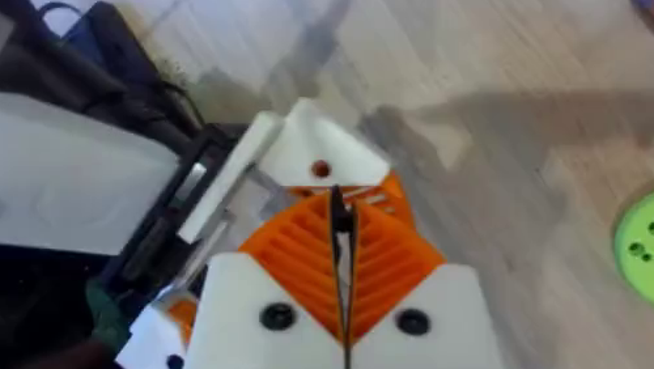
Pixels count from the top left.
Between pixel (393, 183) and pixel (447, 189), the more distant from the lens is pixel (447, 189).
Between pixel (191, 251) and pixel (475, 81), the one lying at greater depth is pixel (475, 81).
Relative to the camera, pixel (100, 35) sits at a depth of 43 cm.
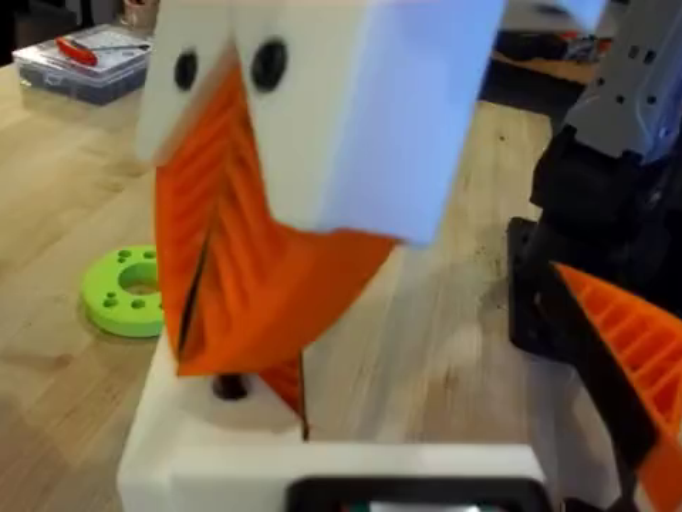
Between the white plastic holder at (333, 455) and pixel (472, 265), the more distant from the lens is pixel (472, 265).
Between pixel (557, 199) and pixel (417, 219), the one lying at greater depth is pixel (557, 199).
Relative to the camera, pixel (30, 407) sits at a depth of 30 cm.
